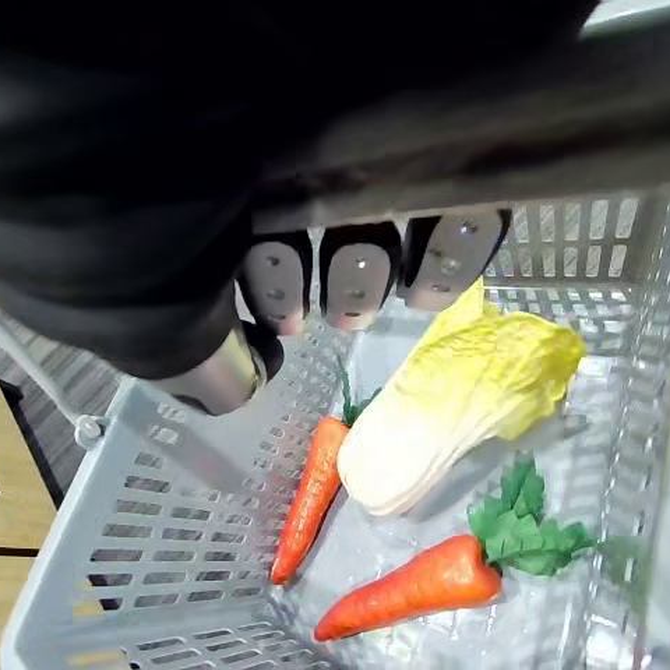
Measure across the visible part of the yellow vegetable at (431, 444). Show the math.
True span ≈ 15.8 cm
Opposite edges: (378, 514), (532, 316)
Span in pixels = √((532 − 378)² + (514 − 316)²) = 251 px
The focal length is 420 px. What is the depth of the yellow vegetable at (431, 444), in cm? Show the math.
Distance from the camera = focal length × true span ÷ span in pixels = 420 × 15.8 ÷ 251 = 26.4 cm
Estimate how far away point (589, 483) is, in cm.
25.5
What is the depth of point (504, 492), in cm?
26.9
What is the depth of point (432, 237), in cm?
8.8
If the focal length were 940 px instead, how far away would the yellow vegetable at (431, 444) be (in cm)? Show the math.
Distance from the camera = focal length × true span ÷ span in pixels = 940 × 15.8 ÷ 251 = 59.2 cm
